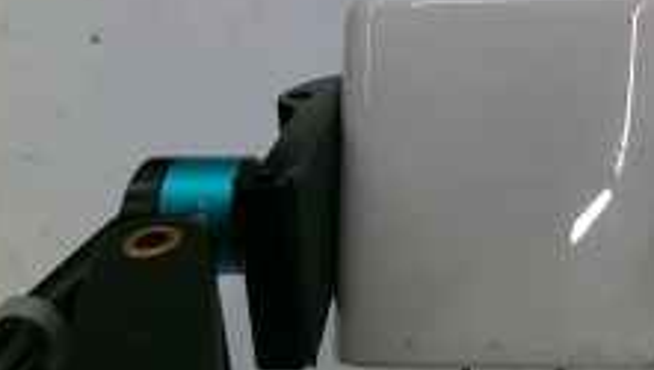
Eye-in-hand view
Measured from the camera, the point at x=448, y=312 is 3.5 in away.
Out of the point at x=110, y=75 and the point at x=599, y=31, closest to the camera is the point at x=599, y=31.
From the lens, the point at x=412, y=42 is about 3.6 in away.
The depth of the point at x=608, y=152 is 3.3 in.
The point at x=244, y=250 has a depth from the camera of 3.2 in.
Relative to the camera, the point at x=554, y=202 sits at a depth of 3.4 in.
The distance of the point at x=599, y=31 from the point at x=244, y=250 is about 2.2 in.
